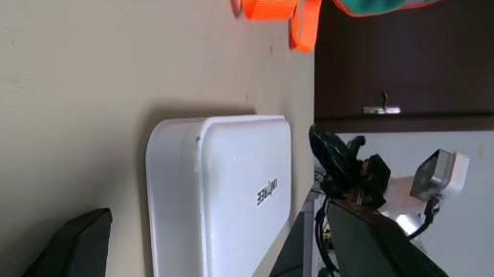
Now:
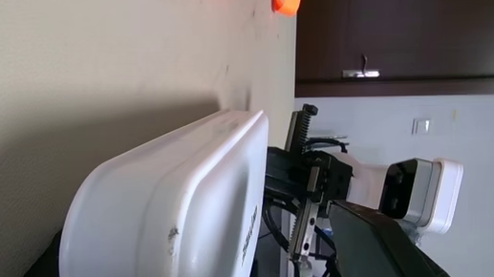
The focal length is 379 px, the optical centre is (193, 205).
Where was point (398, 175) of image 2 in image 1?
moved
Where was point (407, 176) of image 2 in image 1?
moved
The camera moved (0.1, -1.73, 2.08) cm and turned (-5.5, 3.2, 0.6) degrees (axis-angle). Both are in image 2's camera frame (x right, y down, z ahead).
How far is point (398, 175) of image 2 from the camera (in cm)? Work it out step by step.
Same point in image 1: it moved, so can't triangulate
Depth: about 26.5 cm
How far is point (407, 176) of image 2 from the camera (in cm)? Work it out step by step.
Same point in image 1: it moved, so can't triangulate
Depth: about 25.4 cm
